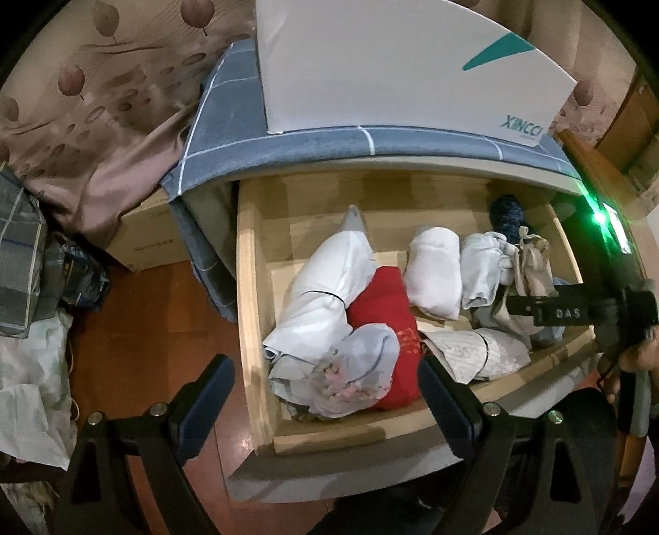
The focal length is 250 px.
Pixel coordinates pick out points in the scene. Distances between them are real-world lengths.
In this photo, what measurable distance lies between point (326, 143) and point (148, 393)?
0.688 meters

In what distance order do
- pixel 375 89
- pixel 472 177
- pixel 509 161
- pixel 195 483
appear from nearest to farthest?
pixel 375 89
pixel 509 161
pixel 472 177
pixel 195 483

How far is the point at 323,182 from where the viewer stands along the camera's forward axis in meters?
0.317

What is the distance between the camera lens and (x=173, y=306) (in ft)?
1.907

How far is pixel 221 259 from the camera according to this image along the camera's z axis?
0.252 m

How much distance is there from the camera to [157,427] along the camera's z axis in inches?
2.17

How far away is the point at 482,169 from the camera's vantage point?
6.57 inches

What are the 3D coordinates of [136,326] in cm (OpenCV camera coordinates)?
(-52.0, 12.0, 55.1)

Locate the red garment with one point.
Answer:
[383,312]

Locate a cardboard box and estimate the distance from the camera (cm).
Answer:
(152, 242), 50.1 cm

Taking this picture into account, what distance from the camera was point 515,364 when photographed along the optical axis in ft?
0.573

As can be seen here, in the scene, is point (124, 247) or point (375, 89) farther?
point (124, 247)

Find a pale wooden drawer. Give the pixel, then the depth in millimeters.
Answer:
(247,288), 185 millimeters

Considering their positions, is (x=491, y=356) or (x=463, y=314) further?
(x=463, y=314)

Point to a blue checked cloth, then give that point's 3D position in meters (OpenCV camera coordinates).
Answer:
(321,144), at (-0.003, -0.091, 0.148)

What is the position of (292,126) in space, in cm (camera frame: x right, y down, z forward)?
(-2.3, -10.9, 15.2)

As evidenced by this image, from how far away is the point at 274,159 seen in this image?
0.466 feet

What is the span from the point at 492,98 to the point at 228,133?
218mm

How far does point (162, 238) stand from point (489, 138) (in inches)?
24.68

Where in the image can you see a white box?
[391,62]

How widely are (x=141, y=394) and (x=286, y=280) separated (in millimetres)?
576

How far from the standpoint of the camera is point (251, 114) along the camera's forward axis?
164mm
